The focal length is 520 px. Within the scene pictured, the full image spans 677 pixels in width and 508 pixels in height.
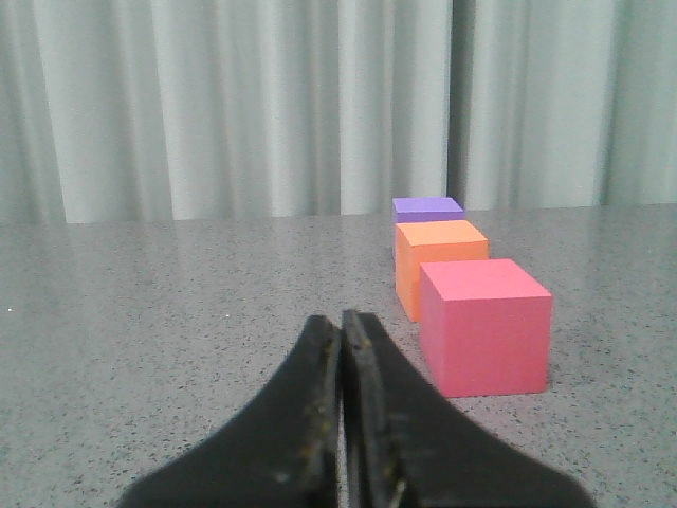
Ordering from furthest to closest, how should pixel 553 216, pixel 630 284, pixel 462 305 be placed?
pixel 553 216 → pixel 630 284 → pixel 462 305

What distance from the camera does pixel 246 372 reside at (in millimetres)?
330

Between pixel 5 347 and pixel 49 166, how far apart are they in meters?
0.42

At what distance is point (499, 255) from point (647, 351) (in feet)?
0.67

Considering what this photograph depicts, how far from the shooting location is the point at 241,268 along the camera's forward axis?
0.52 m

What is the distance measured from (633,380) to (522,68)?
0.51m

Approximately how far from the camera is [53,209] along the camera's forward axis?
739mm

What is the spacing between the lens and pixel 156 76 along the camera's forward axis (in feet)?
2.27

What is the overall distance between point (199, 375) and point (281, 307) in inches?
4.25

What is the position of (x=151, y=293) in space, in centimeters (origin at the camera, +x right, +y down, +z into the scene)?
(-16.7, 5.6, 46.2)

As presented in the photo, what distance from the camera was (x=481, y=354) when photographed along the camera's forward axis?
0.29 m

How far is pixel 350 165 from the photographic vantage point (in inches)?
27.99

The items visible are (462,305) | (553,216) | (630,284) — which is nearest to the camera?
(462,305)

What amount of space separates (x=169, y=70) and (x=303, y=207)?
9.84 inches

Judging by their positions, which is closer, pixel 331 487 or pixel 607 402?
pixel 331 487

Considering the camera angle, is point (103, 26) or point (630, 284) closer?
point (630, 284)

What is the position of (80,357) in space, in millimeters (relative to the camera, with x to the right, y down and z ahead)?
(-176, 86, 357)

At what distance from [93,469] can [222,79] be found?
1.831 feet

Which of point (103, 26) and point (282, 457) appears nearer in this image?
point (282, 457)

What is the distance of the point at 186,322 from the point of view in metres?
0.40

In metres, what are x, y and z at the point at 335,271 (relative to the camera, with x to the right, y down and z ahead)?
(-0.003, 0.040, 0.502)

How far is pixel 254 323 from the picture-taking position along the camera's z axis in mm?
397

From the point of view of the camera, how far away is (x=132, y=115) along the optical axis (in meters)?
0.72
